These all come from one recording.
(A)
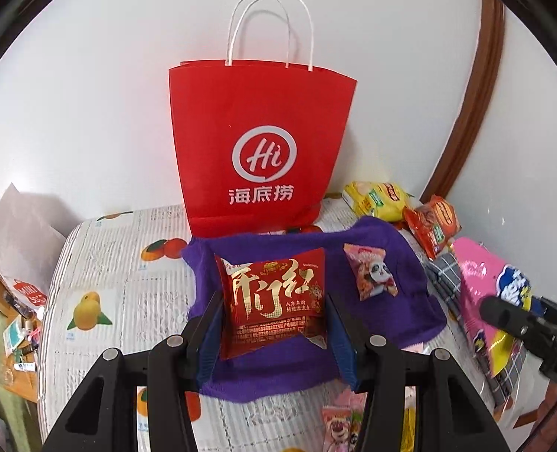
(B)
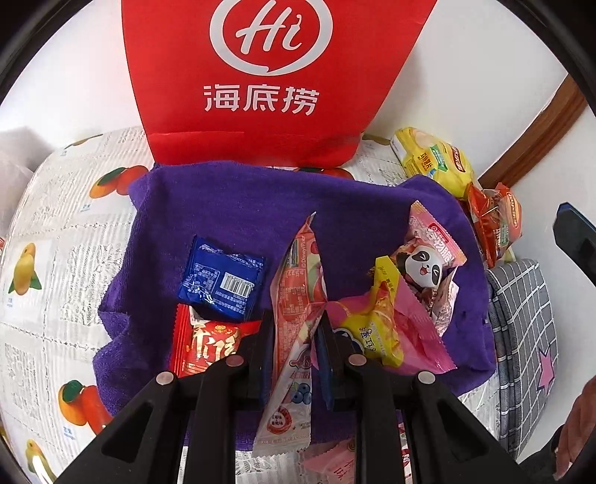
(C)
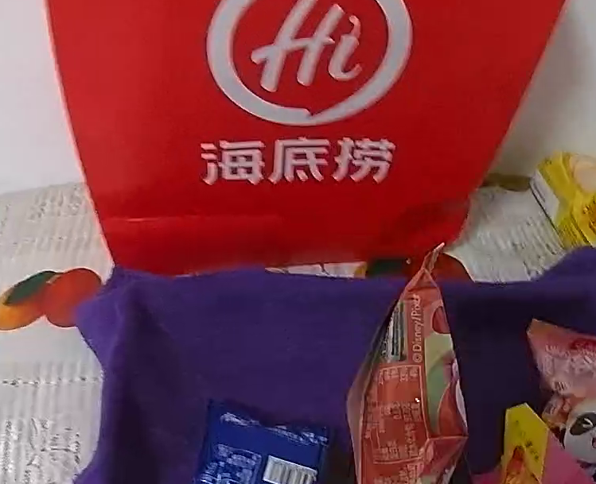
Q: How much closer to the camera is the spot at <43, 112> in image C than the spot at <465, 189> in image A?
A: 7.6 inches
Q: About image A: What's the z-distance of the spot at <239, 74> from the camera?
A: about 8.0 inches
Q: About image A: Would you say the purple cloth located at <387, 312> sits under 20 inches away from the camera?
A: yep
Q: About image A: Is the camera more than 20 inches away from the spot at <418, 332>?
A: nope
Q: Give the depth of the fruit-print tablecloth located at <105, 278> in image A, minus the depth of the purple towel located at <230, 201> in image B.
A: 3.5 inches
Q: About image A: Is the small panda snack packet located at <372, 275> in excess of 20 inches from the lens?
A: nope
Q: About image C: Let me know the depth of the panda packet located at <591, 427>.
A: about 7.4 inches
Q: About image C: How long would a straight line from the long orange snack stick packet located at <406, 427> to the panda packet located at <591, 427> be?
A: about 6.1 inches
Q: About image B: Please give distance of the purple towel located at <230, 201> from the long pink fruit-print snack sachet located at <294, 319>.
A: about 5.1 inches
